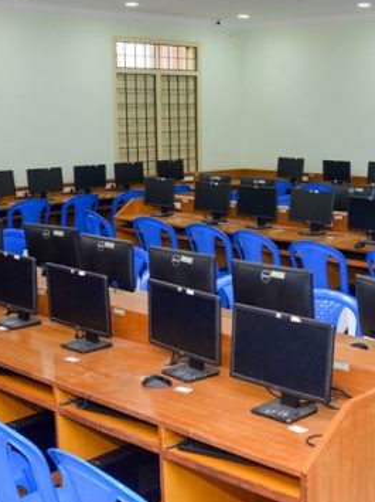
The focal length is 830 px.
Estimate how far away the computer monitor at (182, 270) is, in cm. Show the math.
Endpoints: (148, 262), (217, 276)
Actual span ≈ 34.9 cm
Span in the image = √((217 − 148)² + (276 − 262)²) = 70 px
Distance = focal length × actual span ÷ span in the image = 830 × 34.9 ÷ 70 = 413.8 cm
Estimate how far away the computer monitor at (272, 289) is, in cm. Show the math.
Endpoints: (231, 281), (313, 295)
Actual span ≈ 37.7 cm
Span in the image = √((313 − 231)² + (295 − 281)²) = 83 px
Distance = focal length × actual span ÷ span in the image = 830 × 37.7 ÷ 83 = 377.0 cm
